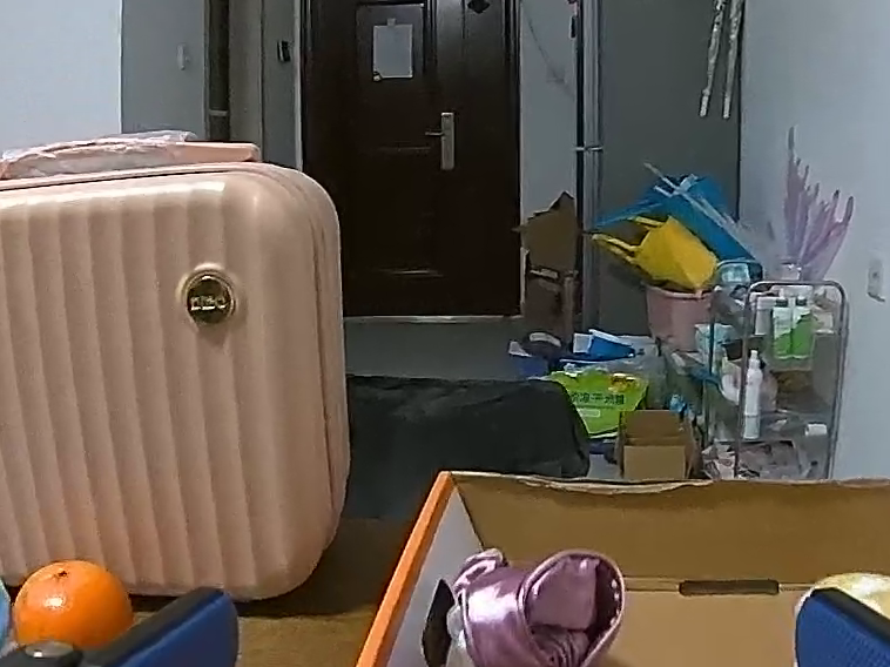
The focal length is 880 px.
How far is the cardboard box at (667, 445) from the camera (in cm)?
225.3
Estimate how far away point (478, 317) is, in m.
4.906
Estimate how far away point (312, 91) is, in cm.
451.8
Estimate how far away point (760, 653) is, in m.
0.425
